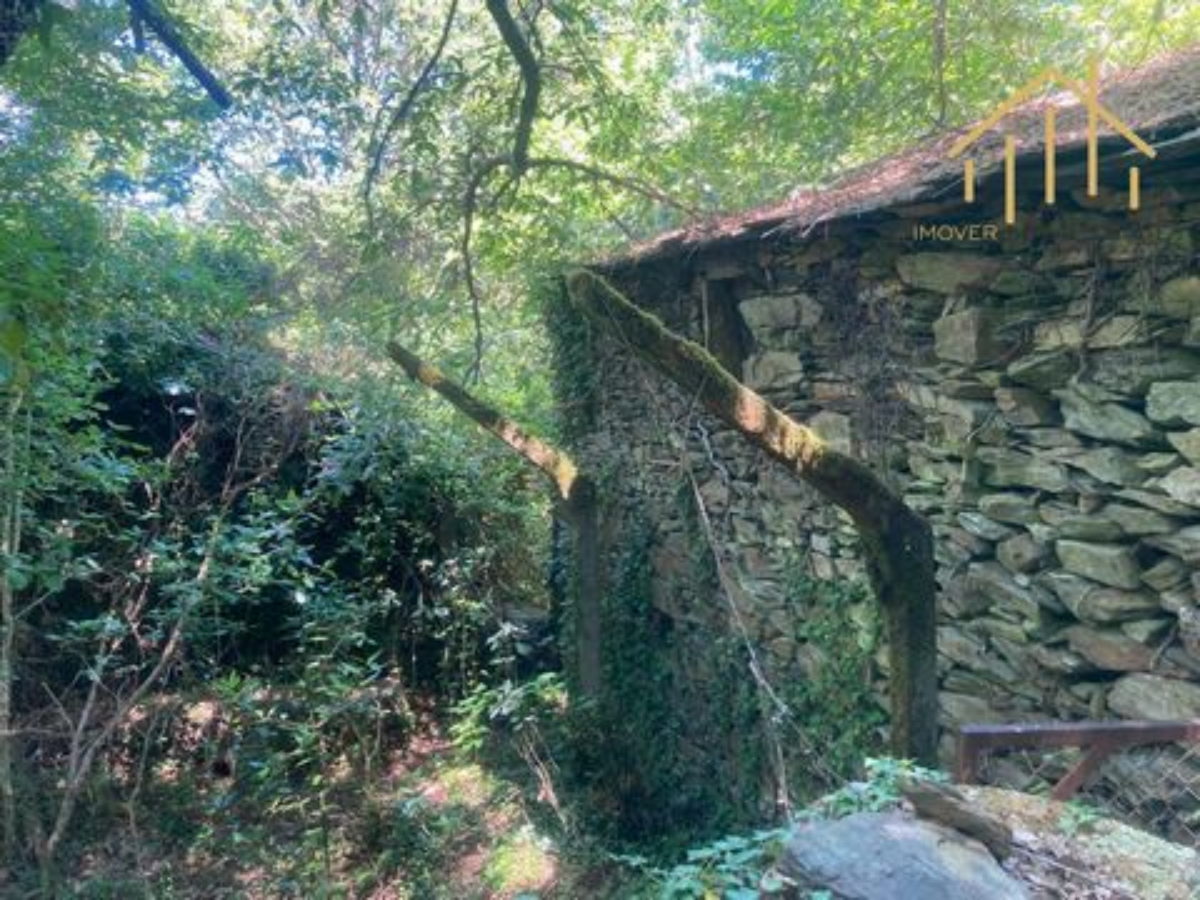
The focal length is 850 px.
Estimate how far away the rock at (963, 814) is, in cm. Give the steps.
Edge pixels: (901, 784), (1012, 844)
Actual size ≈ 25.1 cm
Size in pixels = √((1012 − 901)² + (844 − 784)²) = 126 px
Distance from the camera = focal length × actual size / size in pixels = 850 × 25.1 / 126 = 169.3 cm
